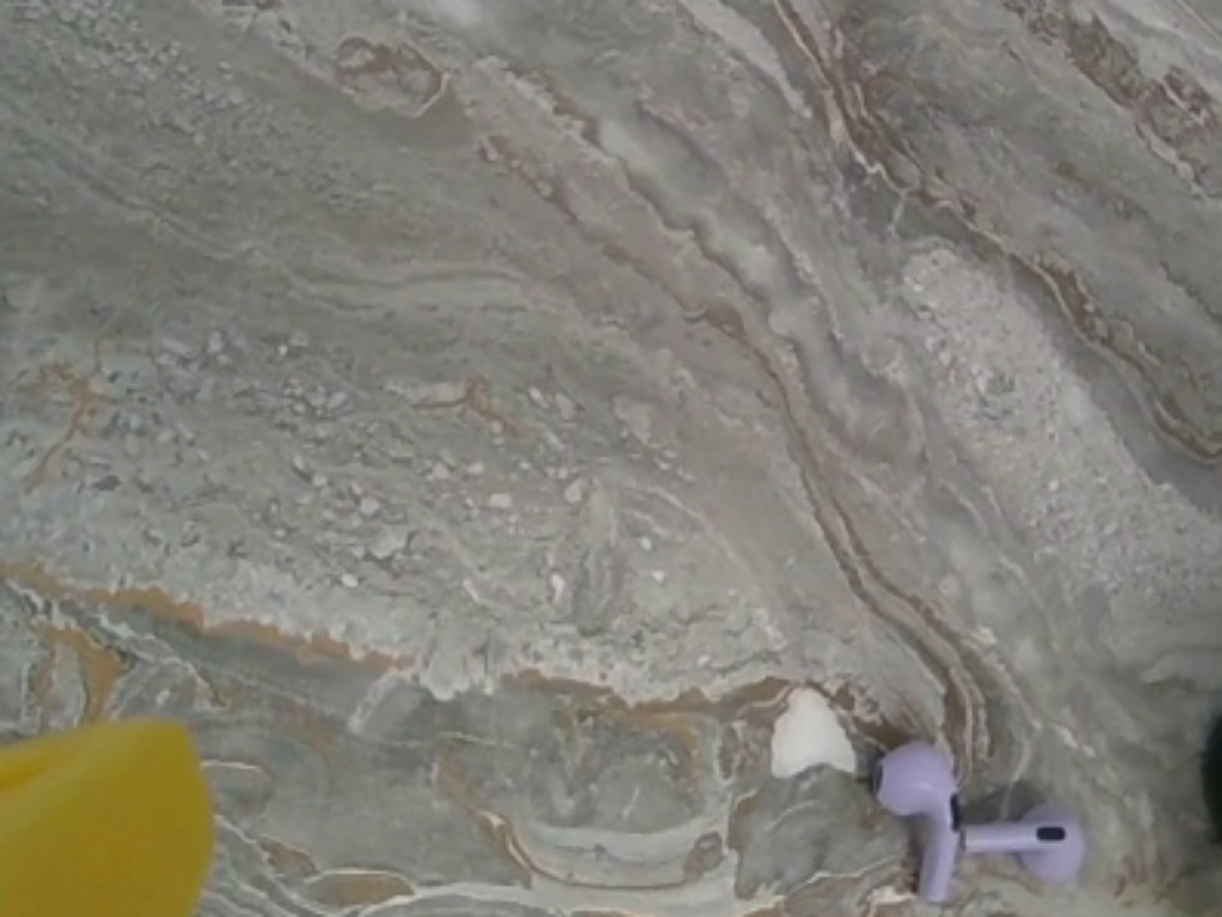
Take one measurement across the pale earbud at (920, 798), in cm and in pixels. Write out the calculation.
Real size ≈ 2.9 cm
Edge pixels: (899, 747), (952, 872)
Size in pixels = sqrt((952 - 899)^2 + (872 - 747)^2) = 136 px
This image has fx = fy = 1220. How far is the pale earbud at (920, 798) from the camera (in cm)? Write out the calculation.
Depth = focal length * real size / size in pixels = 1220 * 2.9 / 136 = 26.0 cm
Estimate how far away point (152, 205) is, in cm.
20.8
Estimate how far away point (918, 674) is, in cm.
27.4
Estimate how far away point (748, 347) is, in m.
0.273
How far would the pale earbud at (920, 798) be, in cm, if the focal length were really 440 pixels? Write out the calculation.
Depth = focal length * real size / size in pixels = 440 * 2.9 / 136 = 9.4 cm
